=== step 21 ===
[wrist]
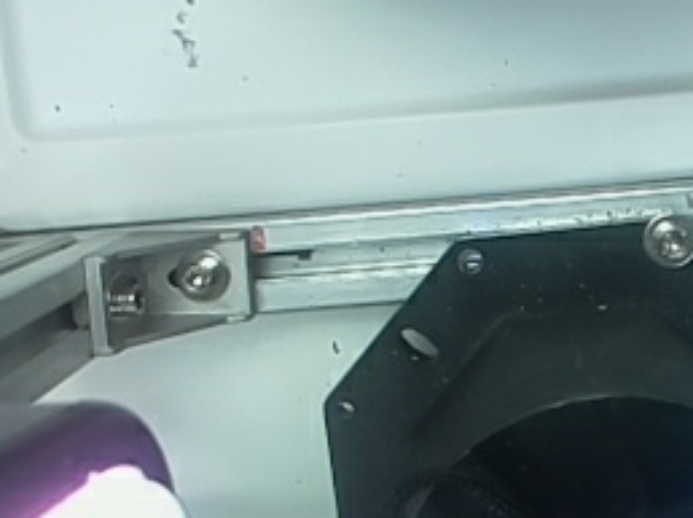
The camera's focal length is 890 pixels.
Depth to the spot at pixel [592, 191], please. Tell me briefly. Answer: It's roughly 25.3 cm from the lens.
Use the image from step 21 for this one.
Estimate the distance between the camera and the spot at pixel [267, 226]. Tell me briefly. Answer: Approximately 26.9 cm.
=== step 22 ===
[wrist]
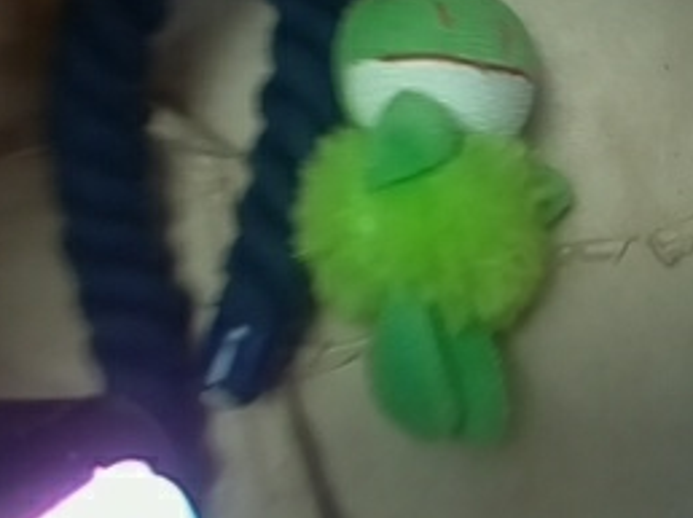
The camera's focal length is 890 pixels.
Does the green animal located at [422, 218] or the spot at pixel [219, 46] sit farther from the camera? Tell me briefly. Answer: The spot at pixel [219, 46].
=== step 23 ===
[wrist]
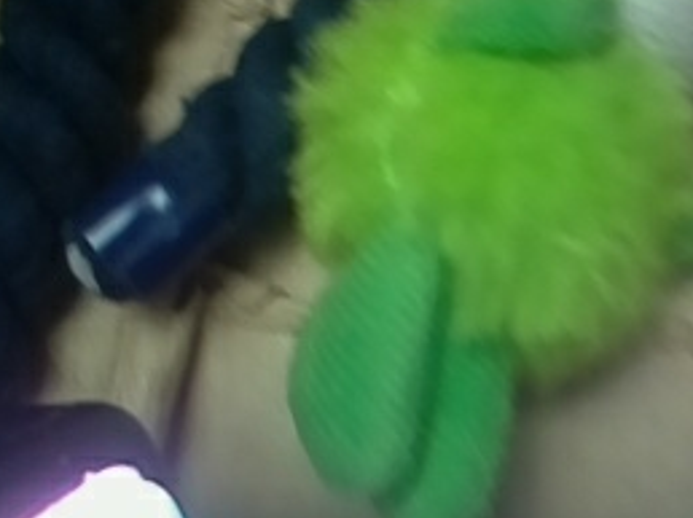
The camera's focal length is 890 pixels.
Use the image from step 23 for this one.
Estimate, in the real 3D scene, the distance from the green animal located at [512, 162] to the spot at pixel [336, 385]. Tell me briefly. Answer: That's roughly 2.6 cm.
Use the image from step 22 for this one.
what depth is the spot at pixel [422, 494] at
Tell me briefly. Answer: The camera is 16.7 cm from the spot at pixel [422, 494].
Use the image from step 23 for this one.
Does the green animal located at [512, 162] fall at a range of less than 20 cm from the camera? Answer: yep
